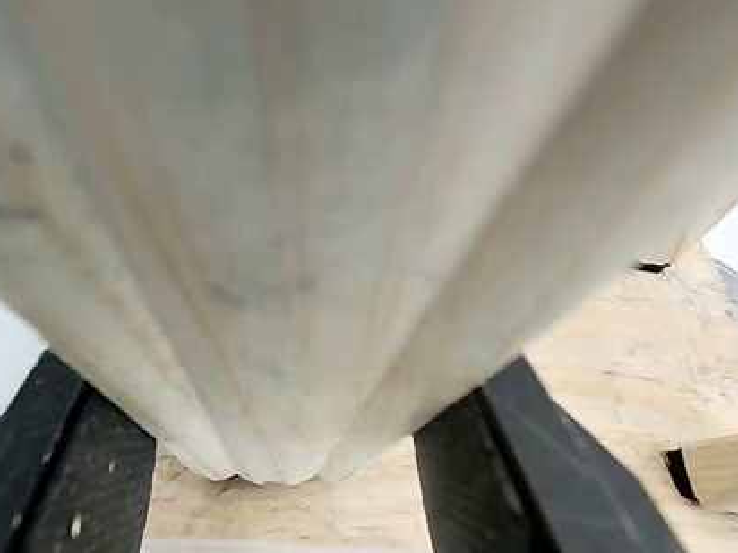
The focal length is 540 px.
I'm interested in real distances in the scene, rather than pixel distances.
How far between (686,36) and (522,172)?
16mm

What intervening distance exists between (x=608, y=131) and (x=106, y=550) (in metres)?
0.071

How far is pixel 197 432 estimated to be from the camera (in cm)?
7.2

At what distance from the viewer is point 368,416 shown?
0.071m

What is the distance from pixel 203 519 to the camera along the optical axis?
11.4 centimetres

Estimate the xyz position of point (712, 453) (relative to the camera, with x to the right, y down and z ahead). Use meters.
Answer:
(0.085, 0.045, 0.151)

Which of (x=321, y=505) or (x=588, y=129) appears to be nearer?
(x=588, y=129)

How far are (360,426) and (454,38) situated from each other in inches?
1.92

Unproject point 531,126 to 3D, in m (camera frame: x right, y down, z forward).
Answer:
(0.014, -0.013, 0.051)

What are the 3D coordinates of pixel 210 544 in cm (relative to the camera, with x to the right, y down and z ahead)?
(-3.4, 5.8, 11.3)

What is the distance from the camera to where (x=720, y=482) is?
0.149m

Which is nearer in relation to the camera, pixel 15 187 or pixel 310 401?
pixel 15 187

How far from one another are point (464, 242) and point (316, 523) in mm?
90

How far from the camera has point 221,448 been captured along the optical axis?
7.8 centimetres

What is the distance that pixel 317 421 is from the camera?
0.231ft

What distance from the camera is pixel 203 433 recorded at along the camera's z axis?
73 mm

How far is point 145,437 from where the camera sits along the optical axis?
0.246 feet

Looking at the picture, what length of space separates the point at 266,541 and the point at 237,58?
106 millimetres

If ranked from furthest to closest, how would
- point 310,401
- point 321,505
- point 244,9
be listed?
point 321,505, point 310,401, point 244,9

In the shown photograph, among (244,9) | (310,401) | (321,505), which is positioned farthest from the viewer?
(321,505)

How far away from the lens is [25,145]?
0.045 meters

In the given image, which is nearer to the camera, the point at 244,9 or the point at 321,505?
the point at 244,9
